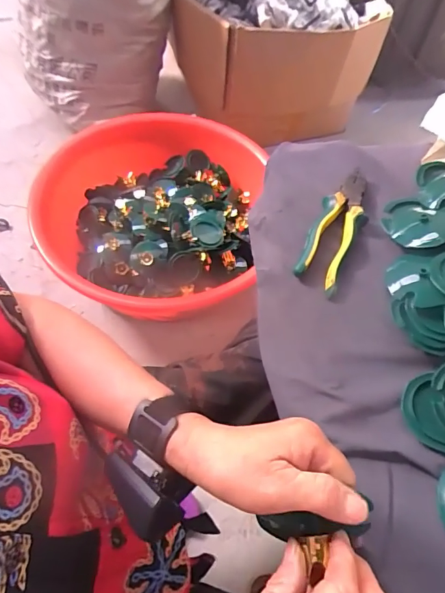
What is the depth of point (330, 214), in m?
0.486
